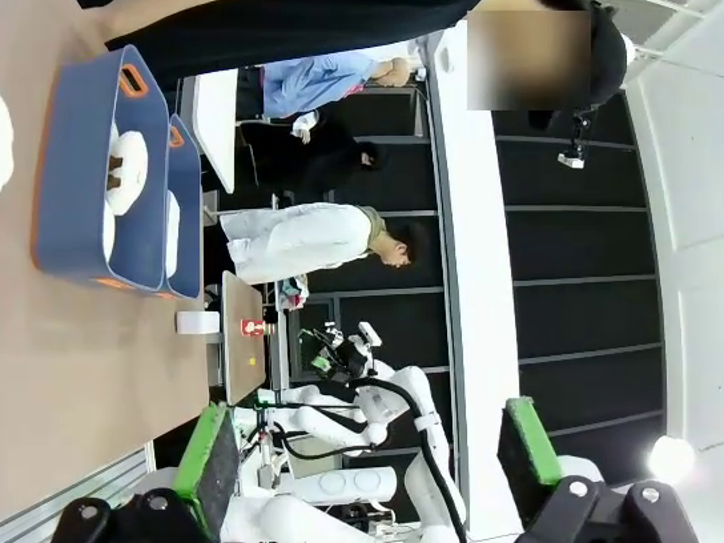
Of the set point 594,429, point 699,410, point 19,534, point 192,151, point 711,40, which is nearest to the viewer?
point 19,534

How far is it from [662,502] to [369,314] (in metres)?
4.34

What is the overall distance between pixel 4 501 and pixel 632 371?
4.70 metres

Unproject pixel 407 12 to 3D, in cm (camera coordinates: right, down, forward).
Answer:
(7.0, -40.1, 67.1)

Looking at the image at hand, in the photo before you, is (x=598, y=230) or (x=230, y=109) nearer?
(x=230, y=109)

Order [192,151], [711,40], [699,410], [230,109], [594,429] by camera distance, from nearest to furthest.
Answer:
[192,151]
[230,109]
[711,40]
[699,410]
[594,429]

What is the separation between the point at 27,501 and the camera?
35.3cm

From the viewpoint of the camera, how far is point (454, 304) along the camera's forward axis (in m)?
4.26

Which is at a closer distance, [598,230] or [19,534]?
[19,534]

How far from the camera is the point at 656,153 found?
383.1 centimetres

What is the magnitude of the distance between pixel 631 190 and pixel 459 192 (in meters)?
1.73

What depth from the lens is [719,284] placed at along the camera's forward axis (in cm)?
302.5

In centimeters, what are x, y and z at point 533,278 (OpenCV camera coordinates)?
(152.3, 6.1, 411.7)

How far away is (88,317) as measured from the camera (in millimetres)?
554

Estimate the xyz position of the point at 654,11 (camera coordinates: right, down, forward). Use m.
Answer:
(2.440, -2.210, 3.109)

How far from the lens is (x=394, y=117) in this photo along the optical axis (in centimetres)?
455.5

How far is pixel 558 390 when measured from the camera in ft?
13.17

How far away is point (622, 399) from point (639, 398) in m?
0.20

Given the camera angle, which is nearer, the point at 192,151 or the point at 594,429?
the point at 192,151

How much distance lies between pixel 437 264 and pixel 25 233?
4.11 metres

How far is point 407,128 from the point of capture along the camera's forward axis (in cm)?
453.8

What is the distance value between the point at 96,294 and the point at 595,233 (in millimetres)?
4354

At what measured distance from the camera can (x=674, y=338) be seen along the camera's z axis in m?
3.65
